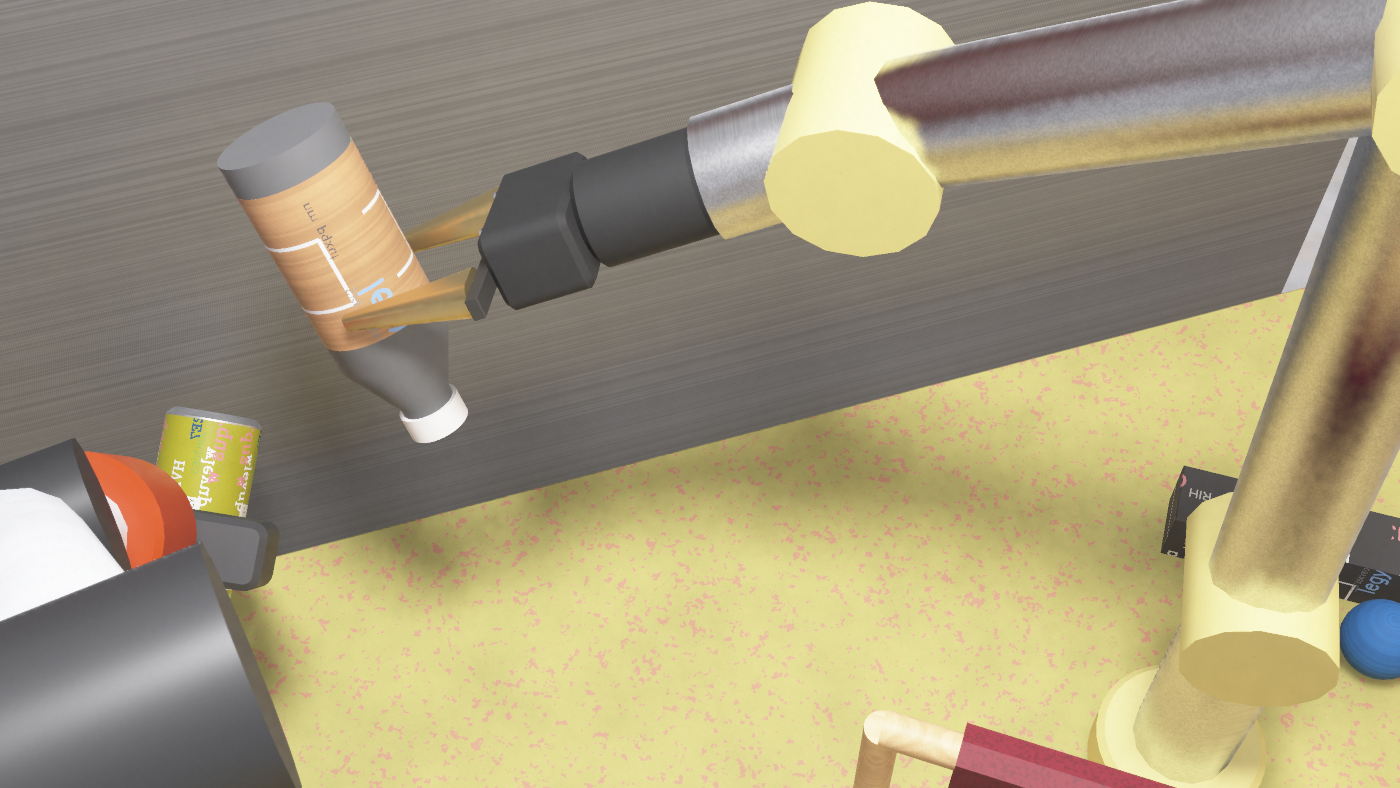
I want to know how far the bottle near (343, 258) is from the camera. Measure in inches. 27.2 inches.
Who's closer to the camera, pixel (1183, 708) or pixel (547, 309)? Pixel (1183, 708).
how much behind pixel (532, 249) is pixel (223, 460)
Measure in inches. 8.1 inches.
